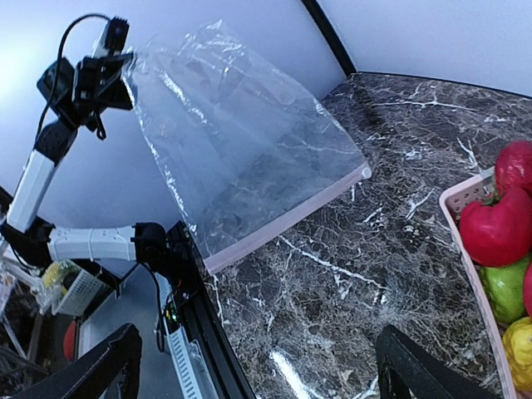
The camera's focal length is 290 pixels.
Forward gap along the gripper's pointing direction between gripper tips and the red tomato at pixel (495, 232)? 0.091 meters.
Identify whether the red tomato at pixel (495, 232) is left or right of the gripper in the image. Right.
